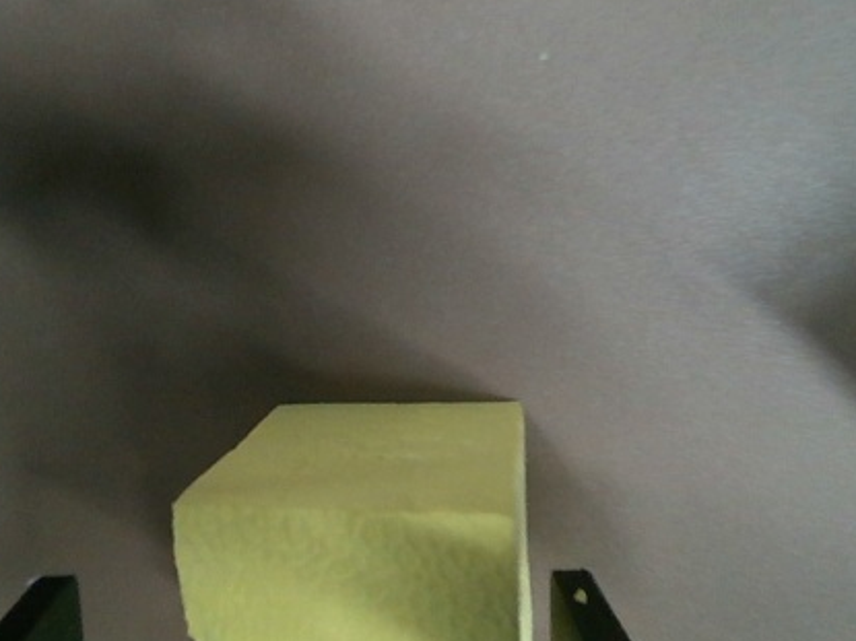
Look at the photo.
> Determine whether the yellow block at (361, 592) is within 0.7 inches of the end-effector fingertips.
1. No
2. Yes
1.
